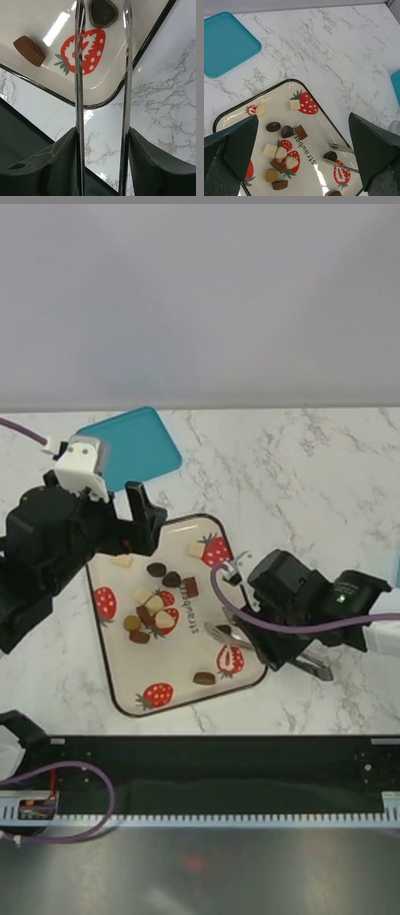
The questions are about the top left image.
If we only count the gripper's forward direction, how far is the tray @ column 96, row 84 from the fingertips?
Around 0.084 m
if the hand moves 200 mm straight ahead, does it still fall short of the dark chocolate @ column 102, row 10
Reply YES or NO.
NO
